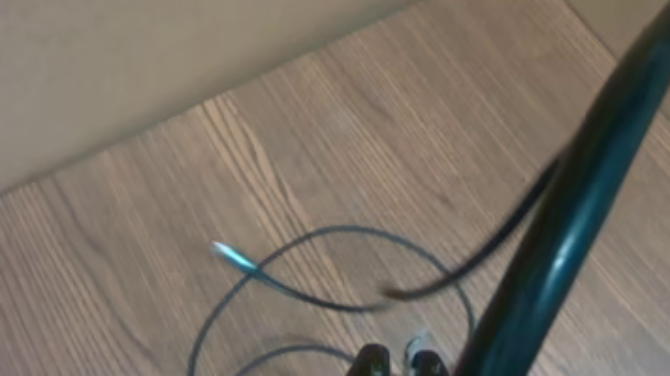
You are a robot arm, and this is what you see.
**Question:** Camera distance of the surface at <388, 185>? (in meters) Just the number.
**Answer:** 0.576

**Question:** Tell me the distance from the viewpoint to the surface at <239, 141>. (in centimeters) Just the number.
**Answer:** 59.0

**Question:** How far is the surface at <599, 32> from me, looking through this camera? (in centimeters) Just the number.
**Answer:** 64.3

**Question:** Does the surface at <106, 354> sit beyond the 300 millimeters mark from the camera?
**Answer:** yes

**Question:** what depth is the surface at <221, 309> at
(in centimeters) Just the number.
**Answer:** 53.2

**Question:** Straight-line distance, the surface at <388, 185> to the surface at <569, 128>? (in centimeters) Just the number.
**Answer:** 19.9

